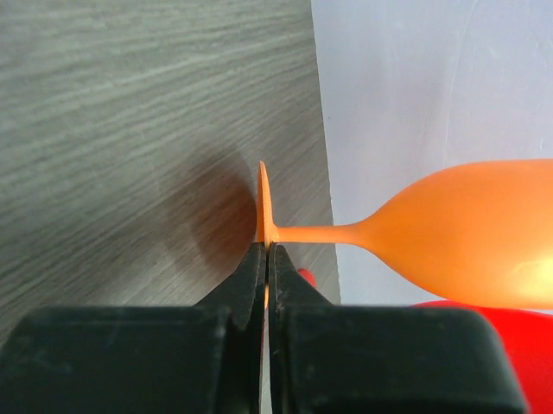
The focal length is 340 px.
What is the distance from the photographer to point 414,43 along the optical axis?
0.874 ft

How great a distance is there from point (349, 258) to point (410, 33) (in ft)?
0.769

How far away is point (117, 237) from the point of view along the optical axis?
13.1 cm

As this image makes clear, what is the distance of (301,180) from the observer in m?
0.255

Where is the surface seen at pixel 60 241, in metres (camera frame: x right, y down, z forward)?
(-0.071, 0.010, 0.114)

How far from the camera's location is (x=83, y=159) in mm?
117

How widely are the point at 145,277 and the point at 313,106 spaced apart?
17.6cm

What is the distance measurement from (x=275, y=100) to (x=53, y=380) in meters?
0.202

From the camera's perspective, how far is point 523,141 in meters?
0.263

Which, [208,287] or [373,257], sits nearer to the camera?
[208,287]

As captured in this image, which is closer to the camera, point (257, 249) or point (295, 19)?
point (257, 249)

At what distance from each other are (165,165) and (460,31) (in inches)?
9.43

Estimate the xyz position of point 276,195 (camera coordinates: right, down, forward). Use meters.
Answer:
(0.003, -0.010, 0.227)

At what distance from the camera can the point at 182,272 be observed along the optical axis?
0.163 m

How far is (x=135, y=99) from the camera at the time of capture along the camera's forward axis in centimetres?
13.1

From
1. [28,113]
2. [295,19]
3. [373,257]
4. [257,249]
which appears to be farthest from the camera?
[373,257]

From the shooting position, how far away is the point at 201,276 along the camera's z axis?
0.175m

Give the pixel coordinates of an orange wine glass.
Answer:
[458, 233]
